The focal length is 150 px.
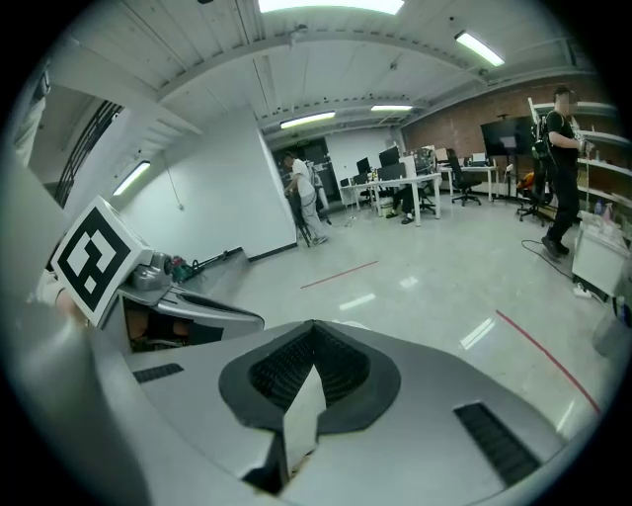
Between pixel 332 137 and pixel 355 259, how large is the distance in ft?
12.91

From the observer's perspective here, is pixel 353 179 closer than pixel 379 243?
No

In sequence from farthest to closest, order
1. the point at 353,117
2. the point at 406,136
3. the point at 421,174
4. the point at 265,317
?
the point at 406,136
the point at 353,117
the point at 421,174
the point at 265,317

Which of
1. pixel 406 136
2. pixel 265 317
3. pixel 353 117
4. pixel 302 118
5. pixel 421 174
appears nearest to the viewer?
pixel 265 317

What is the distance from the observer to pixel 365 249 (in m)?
1.84

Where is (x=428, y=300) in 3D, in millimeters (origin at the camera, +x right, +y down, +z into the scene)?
(792, 351, 885)

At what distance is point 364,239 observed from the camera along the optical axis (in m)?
2.11

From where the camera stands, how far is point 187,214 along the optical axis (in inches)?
92.51

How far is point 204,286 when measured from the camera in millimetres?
1668

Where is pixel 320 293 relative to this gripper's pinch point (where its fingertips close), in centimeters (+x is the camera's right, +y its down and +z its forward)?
(4.7, 34.1, 127.2)

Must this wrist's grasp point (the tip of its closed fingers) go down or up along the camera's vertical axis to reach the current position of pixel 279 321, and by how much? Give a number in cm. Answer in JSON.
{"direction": "down", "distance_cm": 54.6}

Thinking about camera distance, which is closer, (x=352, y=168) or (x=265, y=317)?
(x=265, y=317)

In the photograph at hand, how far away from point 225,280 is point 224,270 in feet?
0.74

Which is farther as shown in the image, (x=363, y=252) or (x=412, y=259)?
(x=363, y=252)

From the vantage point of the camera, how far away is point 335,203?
179.10 inches

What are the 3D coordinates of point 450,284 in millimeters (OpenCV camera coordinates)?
(1041, 254, 912)

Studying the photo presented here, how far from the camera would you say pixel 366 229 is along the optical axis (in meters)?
2.44

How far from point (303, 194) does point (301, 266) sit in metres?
1.04

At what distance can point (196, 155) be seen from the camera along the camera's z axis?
2.00 metres

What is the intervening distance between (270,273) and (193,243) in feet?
6.46

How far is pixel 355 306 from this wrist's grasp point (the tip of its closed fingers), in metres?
1.10

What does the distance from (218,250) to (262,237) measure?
967 millimetres

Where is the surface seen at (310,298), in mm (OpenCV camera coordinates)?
(-52, 441, 1343)

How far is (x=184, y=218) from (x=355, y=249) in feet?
10.57

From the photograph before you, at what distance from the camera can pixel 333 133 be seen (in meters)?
3.67

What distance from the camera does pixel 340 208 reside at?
4561 mm

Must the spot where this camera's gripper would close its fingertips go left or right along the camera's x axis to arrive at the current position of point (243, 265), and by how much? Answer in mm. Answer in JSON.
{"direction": "left", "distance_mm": 1283}
